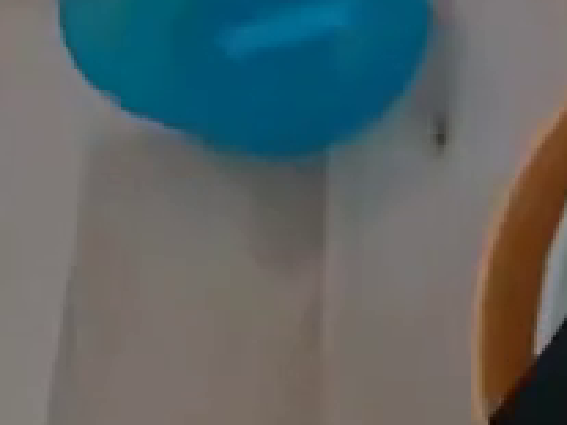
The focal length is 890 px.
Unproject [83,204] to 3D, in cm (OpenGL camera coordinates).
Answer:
(-6.5, 0.3, -33.2)

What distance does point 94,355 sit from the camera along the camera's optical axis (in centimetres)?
30.8

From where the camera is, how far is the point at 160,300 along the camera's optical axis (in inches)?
12.10

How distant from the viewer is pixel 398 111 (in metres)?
0.30

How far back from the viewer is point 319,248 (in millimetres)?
294

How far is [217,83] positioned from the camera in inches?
12.56

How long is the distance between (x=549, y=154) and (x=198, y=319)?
0.14 metres

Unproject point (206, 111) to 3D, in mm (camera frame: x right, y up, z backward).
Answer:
(-23, 33, -306)

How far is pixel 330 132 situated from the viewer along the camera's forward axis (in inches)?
11.71

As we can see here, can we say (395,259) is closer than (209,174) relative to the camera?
Yes

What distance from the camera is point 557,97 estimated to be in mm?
284

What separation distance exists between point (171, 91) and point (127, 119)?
1.48 inches

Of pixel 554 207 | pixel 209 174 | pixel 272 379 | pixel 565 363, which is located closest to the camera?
pixel 565 363

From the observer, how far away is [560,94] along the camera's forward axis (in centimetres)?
28.4

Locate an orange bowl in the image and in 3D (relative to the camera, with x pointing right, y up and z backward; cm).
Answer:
(521, 231), at (5.3, -0.4, -19.5)

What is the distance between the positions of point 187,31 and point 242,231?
79 mm

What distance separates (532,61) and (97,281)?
16.3cm

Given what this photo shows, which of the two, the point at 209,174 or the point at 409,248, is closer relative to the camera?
the point at 409,248
